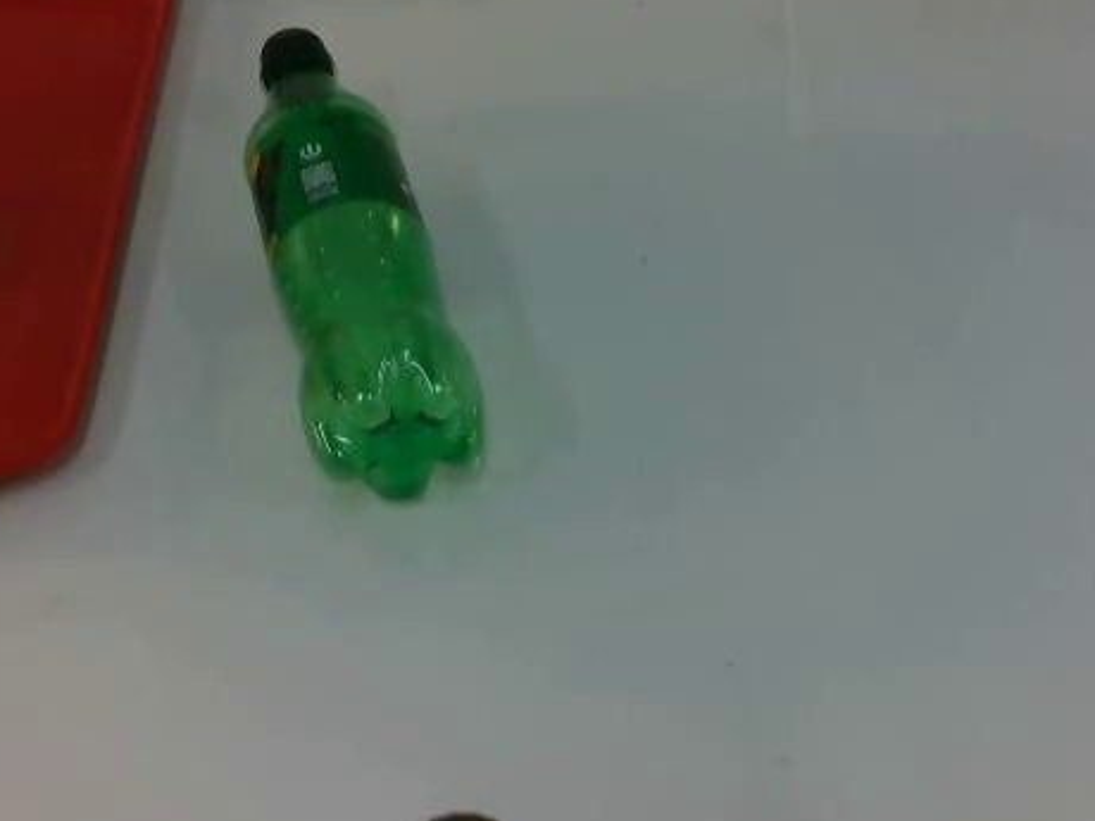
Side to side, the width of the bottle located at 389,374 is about 5.6 cm.
